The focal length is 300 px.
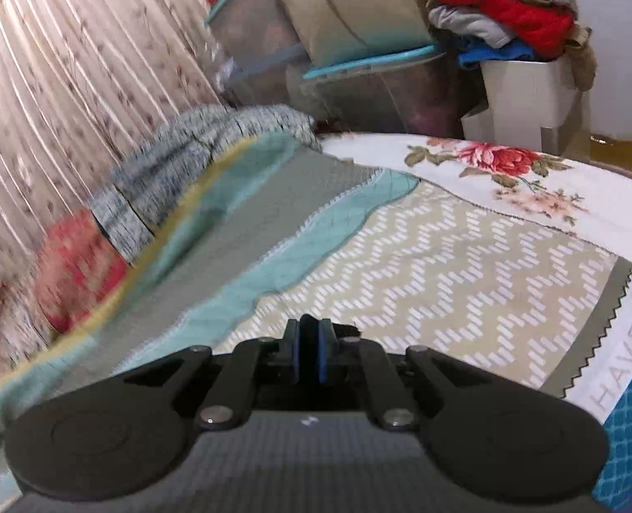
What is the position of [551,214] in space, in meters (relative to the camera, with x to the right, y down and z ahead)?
(0.252, -0.043, 0.258)

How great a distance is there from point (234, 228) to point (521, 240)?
463 millimetres

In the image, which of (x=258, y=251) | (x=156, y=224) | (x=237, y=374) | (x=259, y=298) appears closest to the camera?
(x=237, y=374)

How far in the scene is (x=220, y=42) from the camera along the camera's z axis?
1.027 meters

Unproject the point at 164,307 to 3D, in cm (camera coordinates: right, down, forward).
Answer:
(-25.1, 8.5, 46.7)

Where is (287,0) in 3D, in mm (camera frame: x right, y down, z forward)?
(-59, -584, 524)

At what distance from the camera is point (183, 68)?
1045mm

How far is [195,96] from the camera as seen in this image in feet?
3.696

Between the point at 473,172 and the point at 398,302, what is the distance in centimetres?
22.1

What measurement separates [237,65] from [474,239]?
121.9 centimetres

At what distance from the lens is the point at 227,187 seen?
0.659 metres

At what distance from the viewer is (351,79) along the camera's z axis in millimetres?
599

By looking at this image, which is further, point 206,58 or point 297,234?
point 206,58

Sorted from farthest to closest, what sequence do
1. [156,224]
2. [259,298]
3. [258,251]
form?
[156,224] > [258,251] > [259,298]

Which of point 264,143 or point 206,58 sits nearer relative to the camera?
point 264,143

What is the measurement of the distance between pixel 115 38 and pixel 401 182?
4.251 feet

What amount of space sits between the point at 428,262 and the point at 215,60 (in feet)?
4.223

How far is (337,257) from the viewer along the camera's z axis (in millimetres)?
367

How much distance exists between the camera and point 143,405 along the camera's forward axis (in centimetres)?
5.4

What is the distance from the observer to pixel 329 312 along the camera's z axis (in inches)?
12.24

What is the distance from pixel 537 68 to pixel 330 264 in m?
0.435

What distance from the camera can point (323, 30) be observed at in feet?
1.802

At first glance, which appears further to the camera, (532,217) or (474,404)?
(532,217)
